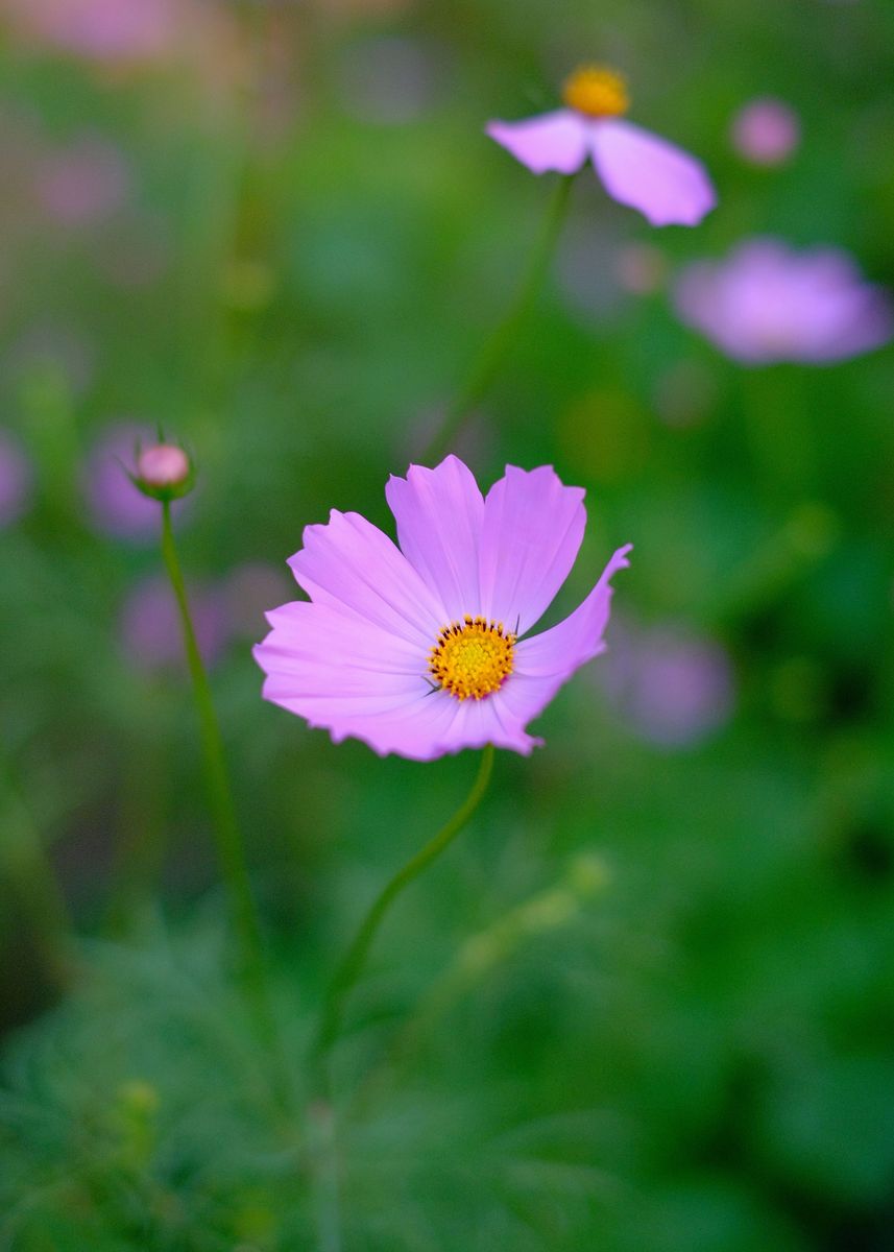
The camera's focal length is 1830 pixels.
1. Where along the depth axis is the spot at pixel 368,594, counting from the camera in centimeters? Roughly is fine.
32
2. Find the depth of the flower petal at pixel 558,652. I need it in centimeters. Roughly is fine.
30
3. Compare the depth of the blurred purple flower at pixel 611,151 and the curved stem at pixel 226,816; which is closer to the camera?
curved stem
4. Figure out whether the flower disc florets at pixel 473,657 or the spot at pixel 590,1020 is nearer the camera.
flower disc florets at pixel 473,657
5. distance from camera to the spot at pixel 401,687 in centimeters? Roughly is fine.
32
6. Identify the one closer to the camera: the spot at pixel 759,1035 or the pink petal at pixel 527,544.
pink petal at pixel 527,544
